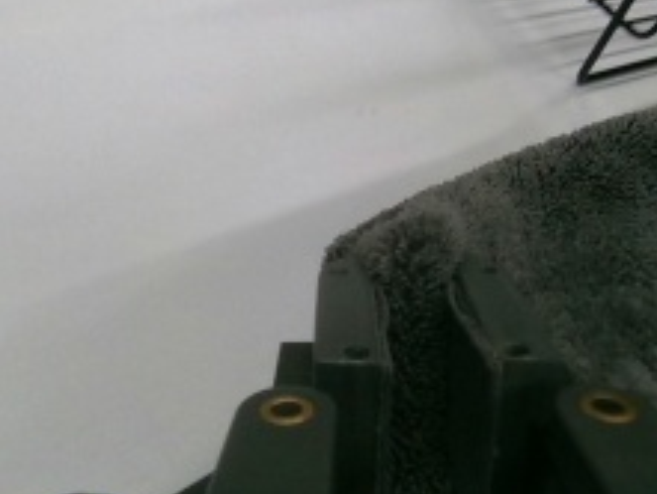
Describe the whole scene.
Two dark gripper fingers reach in from the bottom of the view, over the edge of a fluffy dark grey cloth. The cloth lies on a plain white surface and fills much of the right side. Part of a black wire object is visible in the top right corner.

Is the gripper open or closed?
The gripper is partly open, with a gap between its two fingers.

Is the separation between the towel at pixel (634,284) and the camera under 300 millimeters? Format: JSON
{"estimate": true}

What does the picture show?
It shows a dark gripper with its fingers at a fuzzy dark grey cloth on a white surface.

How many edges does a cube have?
A cube has 12 edges.

